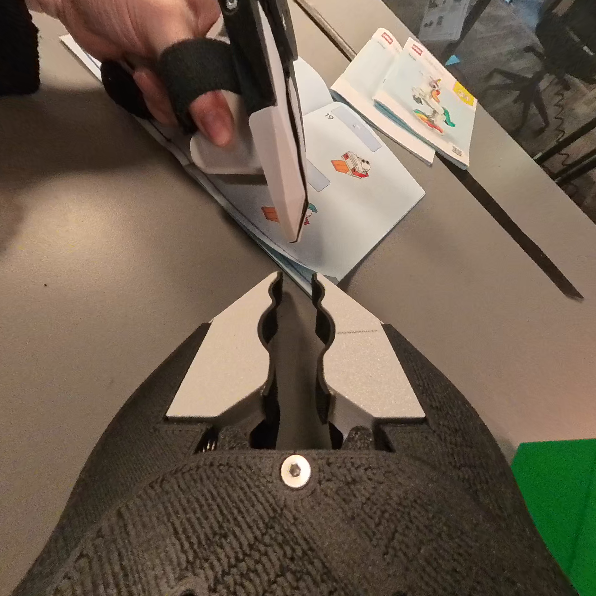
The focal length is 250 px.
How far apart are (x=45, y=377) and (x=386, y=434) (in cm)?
14.2

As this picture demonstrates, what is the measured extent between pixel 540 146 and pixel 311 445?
3046mm

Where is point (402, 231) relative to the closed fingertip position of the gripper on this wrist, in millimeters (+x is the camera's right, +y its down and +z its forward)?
(90, -44, 61)

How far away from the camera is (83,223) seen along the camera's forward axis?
0.14 meters

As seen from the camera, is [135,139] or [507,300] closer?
[135,139]

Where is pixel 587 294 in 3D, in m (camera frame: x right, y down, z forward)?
(0.317, -0.004, 0.274)

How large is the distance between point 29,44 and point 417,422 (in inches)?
10.09

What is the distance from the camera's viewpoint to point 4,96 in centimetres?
14.7

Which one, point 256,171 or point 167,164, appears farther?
point 167,164

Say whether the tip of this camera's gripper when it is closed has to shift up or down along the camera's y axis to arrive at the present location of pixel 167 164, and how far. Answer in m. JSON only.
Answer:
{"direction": "up", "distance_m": 0.075}

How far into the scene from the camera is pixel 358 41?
30.3cm

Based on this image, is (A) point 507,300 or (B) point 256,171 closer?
(B) point 256,171

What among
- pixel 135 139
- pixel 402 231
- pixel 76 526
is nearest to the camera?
pixel 76 526

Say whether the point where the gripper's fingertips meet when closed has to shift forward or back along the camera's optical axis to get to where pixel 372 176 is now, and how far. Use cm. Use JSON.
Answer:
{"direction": "forward", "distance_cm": 6.6}

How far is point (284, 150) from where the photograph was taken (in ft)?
0.41

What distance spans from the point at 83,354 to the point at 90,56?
0.20m

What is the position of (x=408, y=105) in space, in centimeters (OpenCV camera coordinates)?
(12.2, -21.5, 27.8)

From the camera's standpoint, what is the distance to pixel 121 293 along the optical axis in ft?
0.43

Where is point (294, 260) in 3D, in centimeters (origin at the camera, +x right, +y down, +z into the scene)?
(-0.3, -2.5, 16.3)

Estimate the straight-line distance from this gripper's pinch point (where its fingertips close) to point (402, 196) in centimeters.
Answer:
14.2

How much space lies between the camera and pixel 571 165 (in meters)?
1.36

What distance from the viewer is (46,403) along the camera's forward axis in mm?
108

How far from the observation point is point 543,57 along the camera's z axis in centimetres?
175.8

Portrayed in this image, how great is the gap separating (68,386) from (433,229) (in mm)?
275

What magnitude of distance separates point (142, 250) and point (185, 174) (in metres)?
0.06

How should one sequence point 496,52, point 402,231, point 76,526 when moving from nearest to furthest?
point 76,526, point 402,231, point 496,52

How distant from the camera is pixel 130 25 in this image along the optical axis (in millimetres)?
119
